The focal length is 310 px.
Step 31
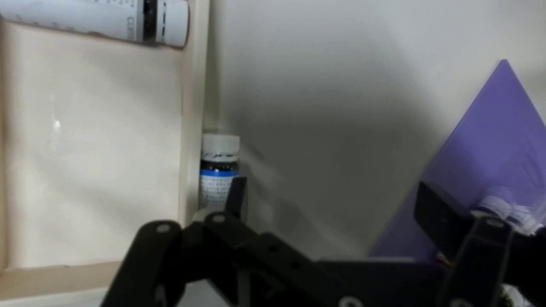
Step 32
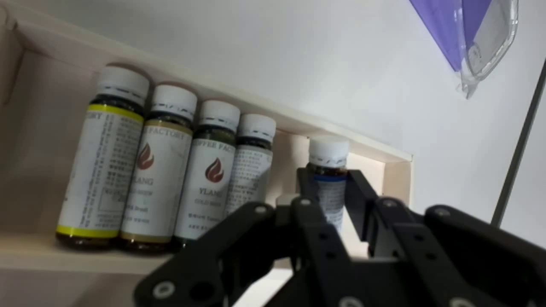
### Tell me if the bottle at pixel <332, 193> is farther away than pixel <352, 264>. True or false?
true

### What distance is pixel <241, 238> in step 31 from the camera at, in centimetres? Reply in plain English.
Roughly 10.2 cm from the viewpoint.

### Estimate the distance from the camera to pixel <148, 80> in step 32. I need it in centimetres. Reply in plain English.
I'd estimate 15.9 cm.

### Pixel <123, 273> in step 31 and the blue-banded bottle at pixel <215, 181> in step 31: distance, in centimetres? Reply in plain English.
I'd say 8.5 cm.

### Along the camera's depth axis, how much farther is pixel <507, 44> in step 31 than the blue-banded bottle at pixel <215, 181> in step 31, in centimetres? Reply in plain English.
That's about 9.8 cm.

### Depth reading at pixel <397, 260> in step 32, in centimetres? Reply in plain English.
The camera is 9.7 cm from pixel <397, 260> in step 32.

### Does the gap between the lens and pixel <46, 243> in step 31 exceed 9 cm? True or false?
true

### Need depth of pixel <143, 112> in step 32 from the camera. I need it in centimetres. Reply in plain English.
15.4 cm or so.

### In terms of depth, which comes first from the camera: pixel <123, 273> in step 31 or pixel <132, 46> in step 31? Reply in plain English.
Should be pixel <123, 273> in step 31.

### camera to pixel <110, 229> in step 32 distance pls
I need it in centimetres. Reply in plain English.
Somewhere near 13.4 cm.

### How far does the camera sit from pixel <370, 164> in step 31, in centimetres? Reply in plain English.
About 23.4 cm from the camera.

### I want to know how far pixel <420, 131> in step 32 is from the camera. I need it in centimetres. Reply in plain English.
29.6 cm or so.

